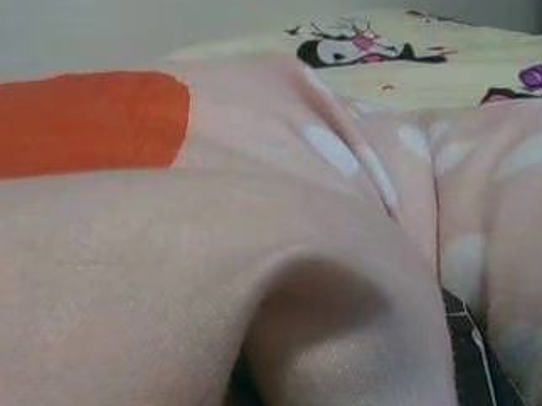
> Find the distance between the point at (354, 113) and the camera. Report lengths in inches. Round it.
Around 5 in
> Find the distance between the point at (298, 162) and the camera. Report lengths in inches. Round it.
Around 4 in
> Find the distance between the point at (12, 137) and the camera. Report lengths in inches. Round it.
Around 4 in
